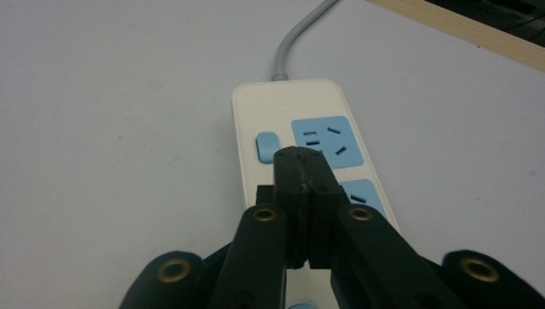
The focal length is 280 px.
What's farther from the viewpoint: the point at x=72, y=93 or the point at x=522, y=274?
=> point at x=72, y=93
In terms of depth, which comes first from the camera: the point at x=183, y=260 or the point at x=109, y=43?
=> point at x=183, y=260
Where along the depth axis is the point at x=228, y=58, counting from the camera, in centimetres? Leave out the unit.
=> 22.8
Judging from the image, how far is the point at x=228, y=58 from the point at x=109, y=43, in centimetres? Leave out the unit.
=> 9.8
